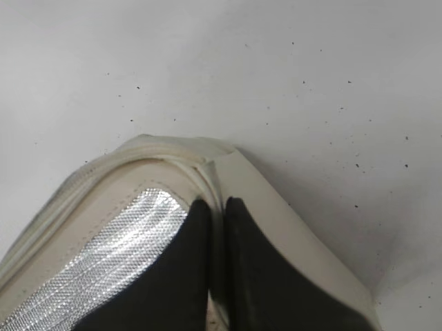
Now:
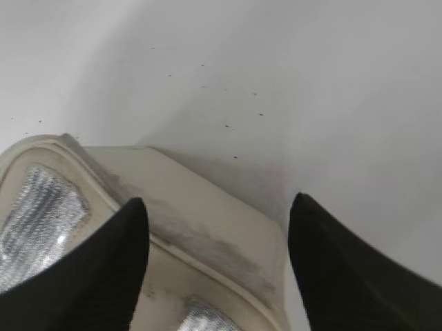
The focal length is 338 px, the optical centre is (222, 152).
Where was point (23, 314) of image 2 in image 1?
on the gripper
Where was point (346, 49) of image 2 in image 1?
out of view
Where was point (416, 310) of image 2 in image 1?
on the gripper
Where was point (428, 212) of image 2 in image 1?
out of view
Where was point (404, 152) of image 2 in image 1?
out of view
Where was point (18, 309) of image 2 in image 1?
on the gripper
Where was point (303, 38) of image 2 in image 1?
out of view
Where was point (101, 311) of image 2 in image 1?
on the gripper
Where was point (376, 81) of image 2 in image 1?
out of view
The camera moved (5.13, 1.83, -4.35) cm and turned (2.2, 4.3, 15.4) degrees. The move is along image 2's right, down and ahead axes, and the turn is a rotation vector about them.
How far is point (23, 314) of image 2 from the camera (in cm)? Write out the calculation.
In image 1: it moves with the camera, so can't triangulate
Depth by eye ≈ 5.9 cm
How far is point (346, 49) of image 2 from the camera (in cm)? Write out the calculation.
In image 1: out of view, so can't triangulate
Depth by eye ≈ 24.7 cm
